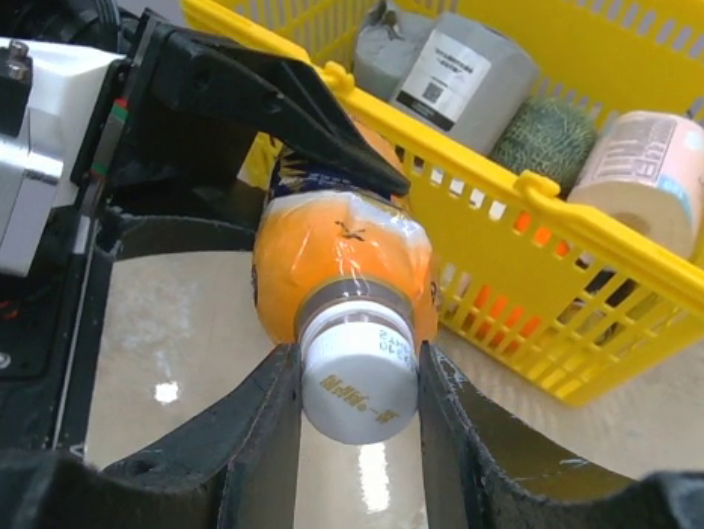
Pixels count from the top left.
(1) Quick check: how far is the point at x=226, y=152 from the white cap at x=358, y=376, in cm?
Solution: about 15.8 cm
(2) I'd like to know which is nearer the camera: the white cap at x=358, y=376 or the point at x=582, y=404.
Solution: the white cap at x=358, y=376
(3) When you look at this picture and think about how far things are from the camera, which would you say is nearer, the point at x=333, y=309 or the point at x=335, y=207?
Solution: the point at x=333, y=309
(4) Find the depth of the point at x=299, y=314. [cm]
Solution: about 16.9 cm
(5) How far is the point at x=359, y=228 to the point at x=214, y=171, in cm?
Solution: about 11.2 cm
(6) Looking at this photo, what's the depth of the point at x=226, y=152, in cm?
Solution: about 26.4 cm
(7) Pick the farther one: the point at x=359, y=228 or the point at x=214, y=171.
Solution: the point at x=214, y=171
